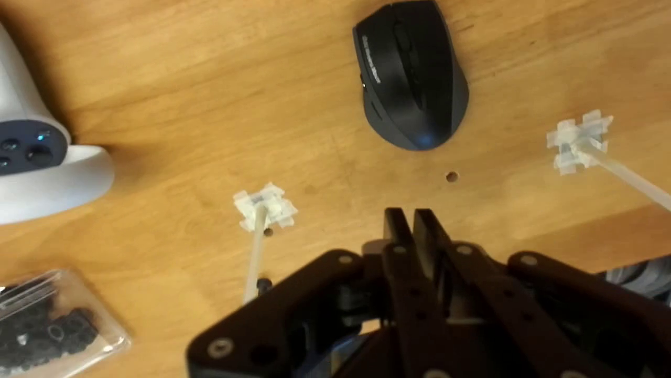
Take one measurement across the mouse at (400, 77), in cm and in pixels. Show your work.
Real span ≈ 6.8 cm
Edge pixels: (361, 83), (461, 69)
Span in the image = √((461 − 361)² + (83 − 69)²) = 101 px
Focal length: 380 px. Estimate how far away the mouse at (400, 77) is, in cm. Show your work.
Distance from the camera = focal length × real span ÷ span in the image = 380 × 6.8 ÷ 101 = 25.6 cm
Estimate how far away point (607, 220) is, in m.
0.334
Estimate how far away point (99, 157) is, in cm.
24.6
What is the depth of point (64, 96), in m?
0.266
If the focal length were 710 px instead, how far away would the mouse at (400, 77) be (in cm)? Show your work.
Distance from the camera = focal length × real span ÷ span in the image = 710 × 6.8 ÷ 101 = 47.8 cm
